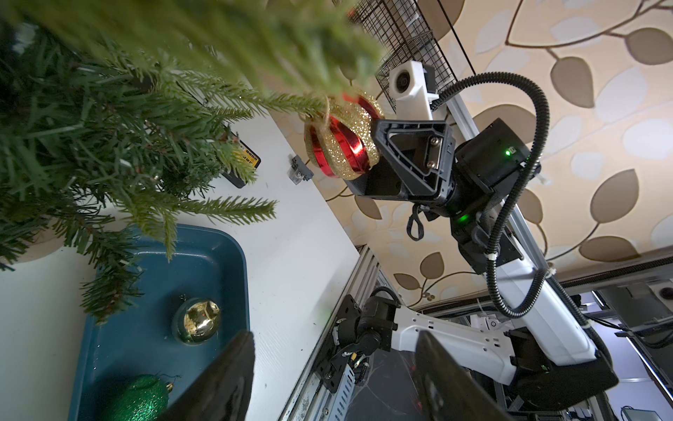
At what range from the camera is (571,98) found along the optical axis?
468 mm

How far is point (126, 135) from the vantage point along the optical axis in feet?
0.410

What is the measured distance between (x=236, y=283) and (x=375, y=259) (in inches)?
20.31

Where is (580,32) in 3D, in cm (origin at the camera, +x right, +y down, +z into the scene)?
(44.8, -30.5, 42.8)

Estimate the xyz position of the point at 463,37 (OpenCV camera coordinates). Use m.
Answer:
(0.268, -0.337, 0.489)

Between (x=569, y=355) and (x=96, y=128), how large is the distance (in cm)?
51.8

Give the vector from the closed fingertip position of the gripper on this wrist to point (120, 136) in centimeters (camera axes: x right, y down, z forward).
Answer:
(-11.5, -8.7, 2.9)

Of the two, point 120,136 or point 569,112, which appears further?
point 569,112

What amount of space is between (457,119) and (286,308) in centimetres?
53.2

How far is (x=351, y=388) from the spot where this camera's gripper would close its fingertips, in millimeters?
505

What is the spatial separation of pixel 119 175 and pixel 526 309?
0.423 m

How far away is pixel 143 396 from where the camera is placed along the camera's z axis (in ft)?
0.779

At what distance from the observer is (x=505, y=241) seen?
293 mm

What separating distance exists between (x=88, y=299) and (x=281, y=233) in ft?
1.219

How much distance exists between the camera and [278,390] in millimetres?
389

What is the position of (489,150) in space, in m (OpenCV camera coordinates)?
(0.177, -0.064, 0.269)

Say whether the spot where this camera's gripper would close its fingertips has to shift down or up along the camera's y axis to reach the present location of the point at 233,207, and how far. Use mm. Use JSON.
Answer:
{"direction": "up", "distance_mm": 52}

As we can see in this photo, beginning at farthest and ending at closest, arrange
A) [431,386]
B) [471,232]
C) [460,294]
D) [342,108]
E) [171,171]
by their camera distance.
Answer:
[460,294] > [471,232] > [342,108] > [171,171] > [431,386]

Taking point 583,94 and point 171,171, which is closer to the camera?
point 171,171

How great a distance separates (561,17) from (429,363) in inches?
25.36

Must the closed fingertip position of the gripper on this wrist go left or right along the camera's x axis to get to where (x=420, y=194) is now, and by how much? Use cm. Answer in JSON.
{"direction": "right", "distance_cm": 8.2}

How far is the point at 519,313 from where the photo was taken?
0.302 m

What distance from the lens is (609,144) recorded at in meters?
0.471

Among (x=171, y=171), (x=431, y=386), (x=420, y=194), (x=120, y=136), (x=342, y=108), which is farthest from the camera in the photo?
(x=420, y=194)

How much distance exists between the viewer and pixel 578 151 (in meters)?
0.495

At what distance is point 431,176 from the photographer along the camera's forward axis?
21.9 cm

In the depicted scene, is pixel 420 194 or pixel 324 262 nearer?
pixel 420 194
